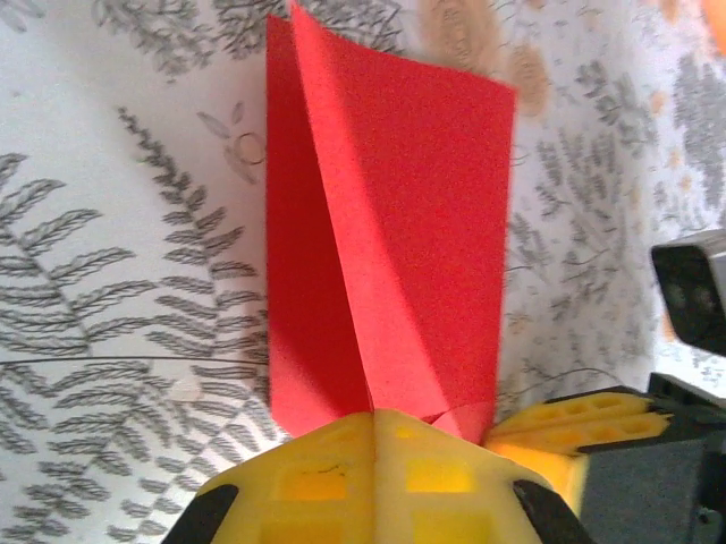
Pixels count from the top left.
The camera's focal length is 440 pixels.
From the viewpoint of this photo, the surface at (70, 172) is 84 mm away.
A string stretched from the surface at (639, 273) to the surface at (31, 277) would measure 289 mm.
The real-world distance between the surface at (326, 74) and the surface at (33, 197) is approximately 71 mm.
Judging by eye, the surface at (639, 273) is 263 mm from the camera.
The distance between the lens and the surface at (254, 283) is 109 mm.
The depth of the surface at (33, 197) is 80 mm.
The estimated distance from the surface at (447, 164) to the surface at (254, 283) is 75 mm.
